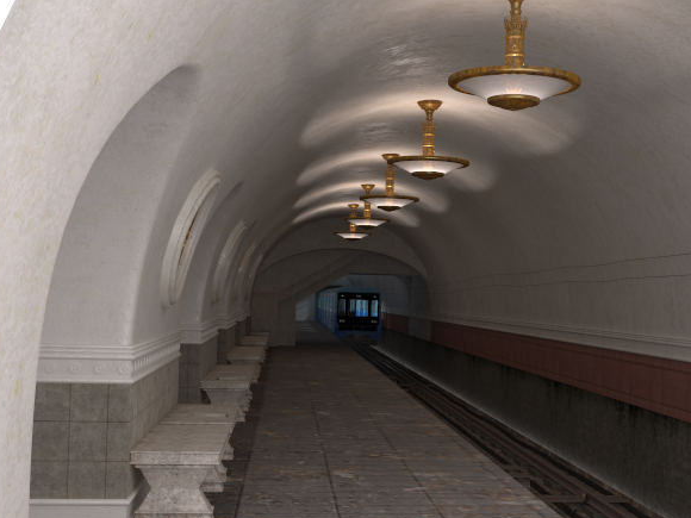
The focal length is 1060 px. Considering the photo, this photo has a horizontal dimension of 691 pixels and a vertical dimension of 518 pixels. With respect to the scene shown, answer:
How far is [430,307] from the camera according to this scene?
108 ft

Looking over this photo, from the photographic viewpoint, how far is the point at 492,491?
28.9 feet

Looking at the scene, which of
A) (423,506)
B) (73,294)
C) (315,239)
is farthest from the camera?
(315,239)

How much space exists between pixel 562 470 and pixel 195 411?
27.0 feet

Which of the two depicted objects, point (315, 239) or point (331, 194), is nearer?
point (331, 194)

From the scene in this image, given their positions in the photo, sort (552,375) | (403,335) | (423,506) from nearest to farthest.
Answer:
(423,506) → (552,375) → (403,335)

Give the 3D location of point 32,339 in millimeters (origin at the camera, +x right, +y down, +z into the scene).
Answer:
(-1278, 333, 4404)

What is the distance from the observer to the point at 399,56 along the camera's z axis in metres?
10.1

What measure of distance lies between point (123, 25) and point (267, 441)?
8018 millimetres

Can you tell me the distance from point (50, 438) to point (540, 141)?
7961 millimetres

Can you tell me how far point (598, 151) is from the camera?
12074 millimetres

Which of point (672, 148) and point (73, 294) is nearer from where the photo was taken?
point (73, 294)

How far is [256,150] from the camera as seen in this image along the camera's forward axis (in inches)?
427

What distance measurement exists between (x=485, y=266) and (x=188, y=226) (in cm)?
1495

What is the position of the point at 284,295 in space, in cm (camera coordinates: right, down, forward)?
(-192, 117, 3349)

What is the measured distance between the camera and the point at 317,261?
108 feet

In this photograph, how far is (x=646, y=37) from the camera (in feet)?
27.9

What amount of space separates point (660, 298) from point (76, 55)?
1000 centimetres

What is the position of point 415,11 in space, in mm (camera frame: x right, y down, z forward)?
(559, -1976, 8442)

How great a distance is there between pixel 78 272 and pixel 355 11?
2712 millimetres

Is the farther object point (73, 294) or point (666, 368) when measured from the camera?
point (666, 368)

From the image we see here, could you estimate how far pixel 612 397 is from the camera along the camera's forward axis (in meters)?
14.4

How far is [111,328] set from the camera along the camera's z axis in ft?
23.9
